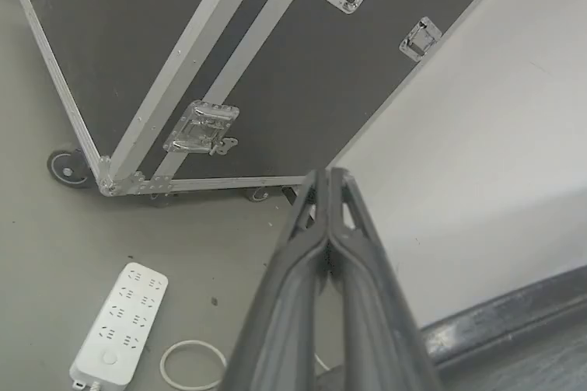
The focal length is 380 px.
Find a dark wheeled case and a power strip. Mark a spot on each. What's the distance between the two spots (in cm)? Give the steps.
Dark wheeled case: at (226, 18), depth ~ 67.0 cm
Power strip: at (120, 324), depth ~ 70.0 cm
Offset across the image ~ 59.7 cm
Depth offset = 70.0 - 67.0 = 3.0 cm
Straight-line distance = sqrt(offset across the image**2 + depth offset**2) = sqrt(59.7**2 + 3.0**2) = 59.8 cm
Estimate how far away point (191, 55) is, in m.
0.688
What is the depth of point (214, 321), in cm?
86.0
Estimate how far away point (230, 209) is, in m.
1.216
